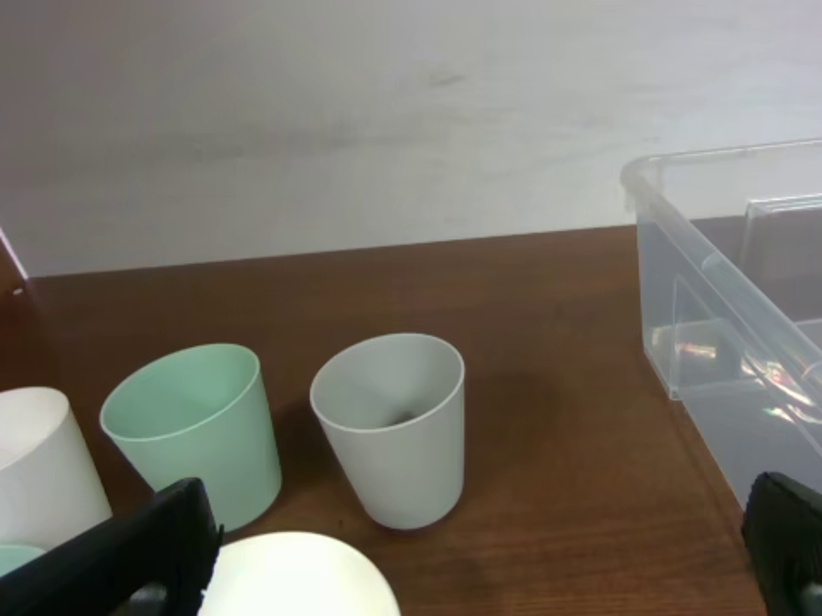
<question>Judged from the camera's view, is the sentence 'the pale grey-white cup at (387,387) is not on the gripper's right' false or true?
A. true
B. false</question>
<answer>A.</answer>
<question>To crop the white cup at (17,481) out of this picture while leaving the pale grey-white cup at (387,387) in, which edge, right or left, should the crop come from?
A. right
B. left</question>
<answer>B.</answer>
